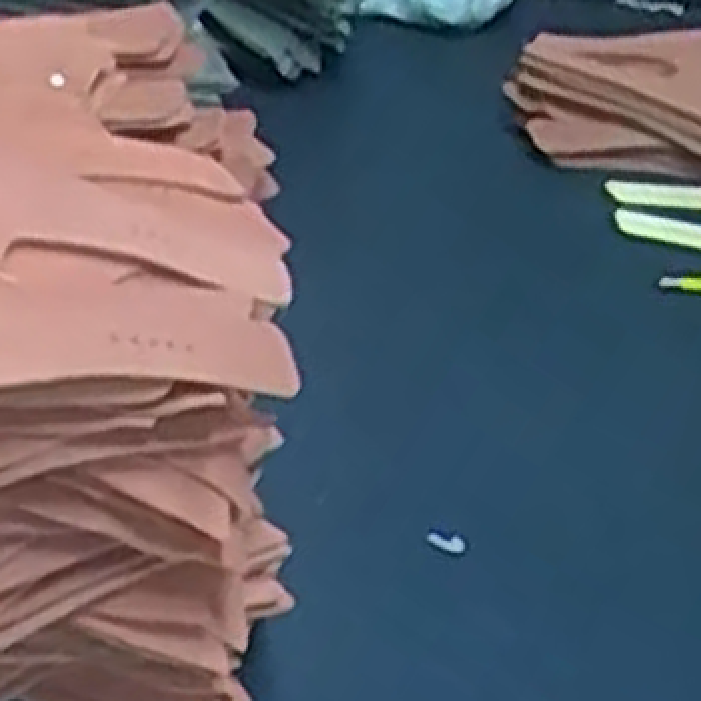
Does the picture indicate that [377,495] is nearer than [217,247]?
No

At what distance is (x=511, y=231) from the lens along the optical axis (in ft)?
3.56

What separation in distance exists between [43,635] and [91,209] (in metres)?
0.18

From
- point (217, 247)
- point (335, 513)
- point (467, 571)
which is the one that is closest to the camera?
point (217, 247)

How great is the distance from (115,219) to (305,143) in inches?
24.54

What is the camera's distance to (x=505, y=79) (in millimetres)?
1115

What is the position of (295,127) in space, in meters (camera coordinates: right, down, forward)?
(-0.044, -0.178, 1.184)

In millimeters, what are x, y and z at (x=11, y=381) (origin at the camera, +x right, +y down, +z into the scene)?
(-126, 12, 539)

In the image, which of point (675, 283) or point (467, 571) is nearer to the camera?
point (467, 571)

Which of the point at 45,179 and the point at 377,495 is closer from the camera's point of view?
the point at 45,179

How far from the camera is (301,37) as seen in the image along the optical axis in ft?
3.77

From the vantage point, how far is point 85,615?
58.3 centimetres

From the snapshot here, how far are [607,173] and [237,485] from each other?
0.56 metres

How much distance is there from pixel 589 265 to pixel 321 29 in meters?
0.30

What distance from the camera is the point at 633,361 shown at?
0.99 metres

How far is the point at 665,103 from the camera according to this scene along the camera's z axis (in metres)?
1.06

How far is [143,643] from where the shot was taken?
58.6cm

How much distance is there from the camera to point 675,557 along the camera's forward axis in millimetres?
852

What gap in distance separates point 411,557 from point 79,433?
1.281 ft

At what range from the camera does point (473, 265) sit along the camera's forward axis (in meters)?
1.10

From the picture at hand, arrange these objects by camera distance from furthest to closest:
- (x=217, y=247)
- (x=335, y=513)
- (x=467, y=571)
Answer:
(x=335, y=513)
(x=467, y=571)
(x=217, y=247)

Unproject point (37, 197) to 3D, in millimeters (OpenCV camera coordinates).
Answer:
(-123, -59, 579)
